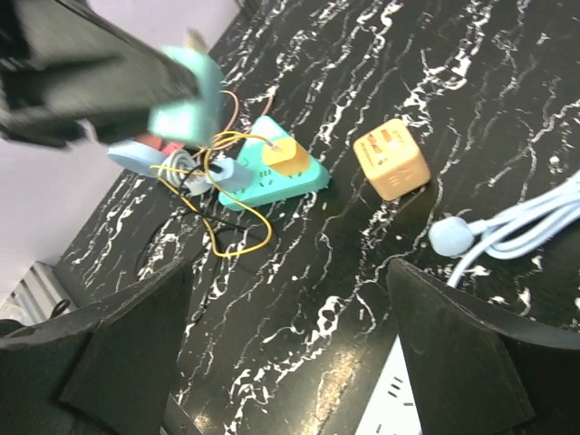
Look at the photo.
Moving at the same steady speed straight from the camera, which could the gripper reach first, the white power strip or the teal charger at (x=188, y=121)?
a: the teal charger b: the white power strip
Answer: a
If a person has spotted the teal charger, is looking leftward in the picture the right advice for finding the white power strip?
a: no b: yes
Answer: a
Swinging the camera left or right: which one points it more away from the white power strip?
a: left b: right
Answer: a
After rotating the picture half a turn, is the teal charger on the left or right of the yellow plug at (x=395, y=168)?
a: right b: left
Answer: a
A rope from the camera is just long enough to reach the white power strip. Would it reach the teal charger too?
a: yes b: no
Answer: a
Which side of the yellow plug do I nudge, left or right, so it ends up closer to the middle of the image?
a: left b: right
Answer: b
